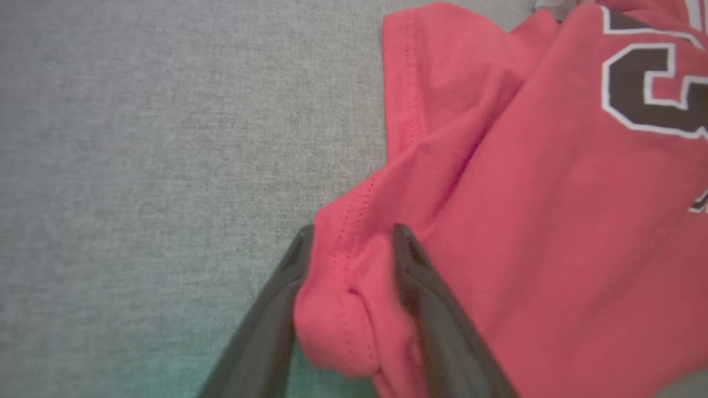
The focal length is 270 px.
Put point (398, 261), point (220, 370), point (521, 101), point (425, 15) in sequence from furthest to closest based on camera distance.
point (425, 15) → point (521, 101) → point (398, 261) → point (220, 370)

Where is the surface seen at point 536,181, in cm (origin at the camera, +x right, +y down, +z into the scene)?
(7.4, -1.2, 10.8)

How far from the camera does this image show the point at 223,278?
0.291 ft

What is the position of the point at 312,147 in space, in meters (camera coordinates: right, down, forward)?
(-0.017, -0.026, 0.112)

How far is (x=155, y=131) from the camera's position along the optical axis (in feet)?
0.323

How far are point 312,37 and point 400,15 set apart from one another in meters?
0.050

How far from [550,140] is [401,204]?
71mm

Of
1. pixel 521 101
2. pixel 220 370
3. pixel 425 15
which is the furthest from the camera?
pixel 425 15

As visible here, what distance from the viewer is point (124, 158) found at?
93 millimetres

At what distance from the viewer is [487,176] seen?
106 mm

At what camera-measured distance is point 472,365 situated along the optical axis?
6.0cm

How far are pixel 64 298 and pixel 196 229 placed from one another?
42 millimetres

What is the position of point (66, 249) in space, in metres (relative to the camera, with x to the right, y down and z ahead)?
(-0.090, 0.012, 0.080)

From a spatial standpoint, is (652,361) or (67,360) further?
(652,361)

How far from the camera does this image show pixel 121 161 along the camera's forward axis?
3.62 inches

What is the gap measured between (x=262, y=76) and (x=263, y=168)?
46mm

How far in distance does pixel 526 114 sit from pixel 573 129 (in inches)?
1.09

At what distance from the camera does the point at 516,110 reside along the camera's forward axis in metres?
0.113

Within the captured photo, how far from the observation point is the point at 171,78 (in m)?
0.107

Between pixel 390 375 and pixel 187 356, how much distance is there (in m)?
0.063

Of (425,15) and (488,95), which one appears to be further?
(425,15)

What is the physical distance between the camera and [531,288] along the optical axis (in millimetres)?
106

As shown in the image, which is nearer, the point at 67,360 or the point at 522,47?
the point at 67,360
